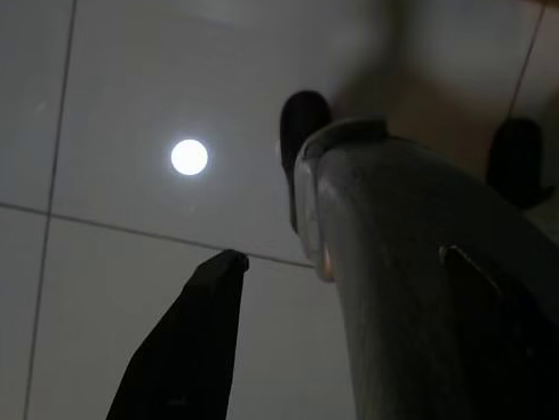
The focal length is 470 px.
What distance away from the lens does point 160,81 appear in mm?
566

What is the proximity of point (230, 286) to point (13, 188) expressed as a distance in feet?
1.928

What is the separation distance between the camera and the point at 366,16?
54.1 centimetres

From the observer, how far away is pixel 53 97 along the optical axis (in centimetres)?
56.6

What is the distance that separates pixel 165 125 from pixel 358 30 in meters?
0.270

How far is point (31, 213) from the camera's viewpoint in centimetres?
60.1

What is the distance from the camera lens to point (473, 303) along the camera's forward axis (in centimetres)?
9.0

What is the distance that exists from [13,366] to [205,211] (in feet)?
1.148

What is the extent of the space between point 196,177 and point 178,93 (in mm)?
109

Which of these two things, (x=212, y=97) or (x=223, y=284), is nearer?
(x=223, y=284)

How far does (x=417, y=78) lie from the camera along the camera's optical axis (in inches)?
22.11

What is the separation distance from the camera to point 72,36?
0.545 metres

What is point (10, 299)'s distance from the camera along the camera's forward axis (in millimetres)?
632

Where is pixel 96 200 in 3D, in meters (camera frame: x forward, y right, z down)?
(0.599, -0.235, -0.012)

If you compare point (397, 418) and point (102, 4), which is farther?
point (102, 4)

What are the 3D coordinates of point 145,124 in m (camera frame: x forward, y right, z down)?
(0.581, -0.168, -0.109)

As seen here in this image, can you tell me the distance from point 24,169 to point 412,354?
23.54 inches

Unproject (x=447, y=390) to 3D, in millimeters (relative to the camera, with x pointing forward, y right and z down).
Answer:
(101, 38, 41)

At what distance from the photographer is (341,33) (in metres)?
0.549

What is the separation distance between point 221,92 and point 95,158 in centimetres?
18.0

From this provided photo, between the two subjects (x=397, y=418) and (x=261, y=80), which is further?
(x=261, y=80)
